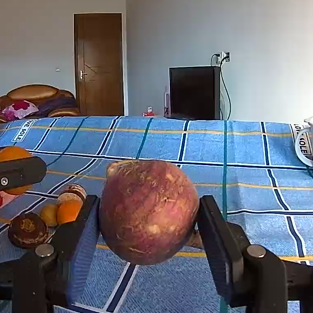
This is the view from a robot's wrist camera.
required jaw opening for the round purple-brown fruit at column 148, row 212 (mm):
41
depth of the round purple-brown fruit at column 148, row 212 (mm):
95
